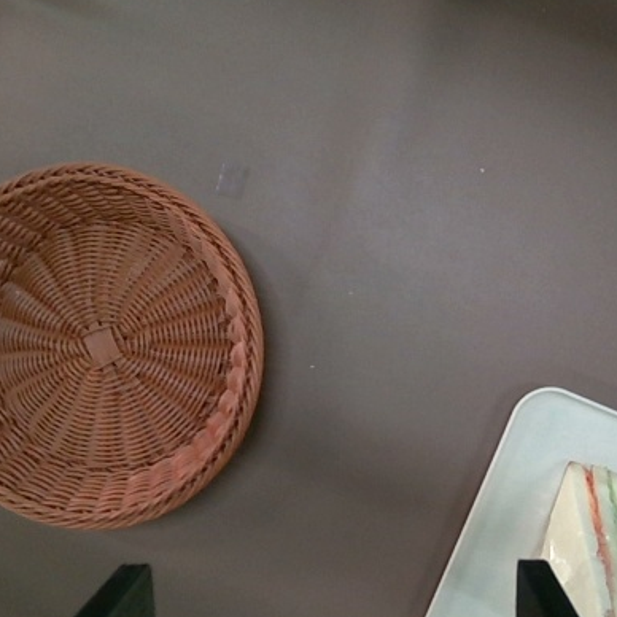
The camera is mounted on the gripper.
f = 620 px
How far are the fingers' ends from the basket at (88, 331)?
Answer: 44.4 centimetres
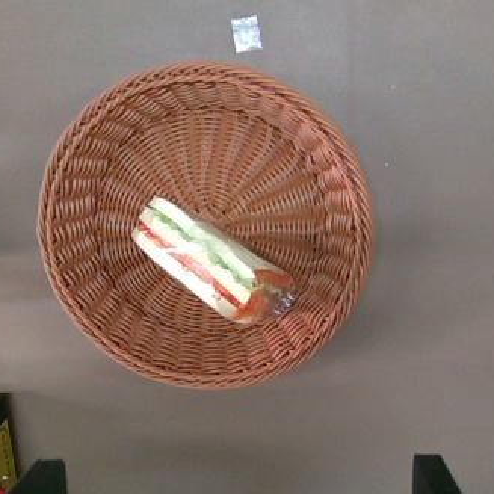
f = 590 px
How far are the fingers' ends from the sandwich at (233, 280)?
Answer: 30.3 centimetres
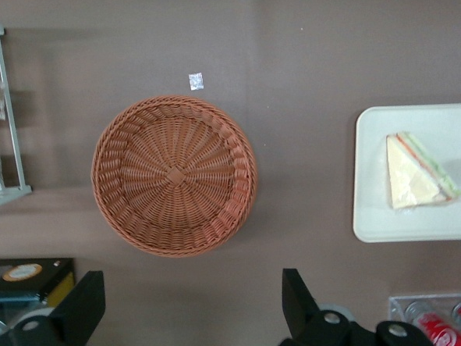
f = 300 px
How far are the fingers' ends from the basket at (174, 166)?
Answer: 42.0 centimetres
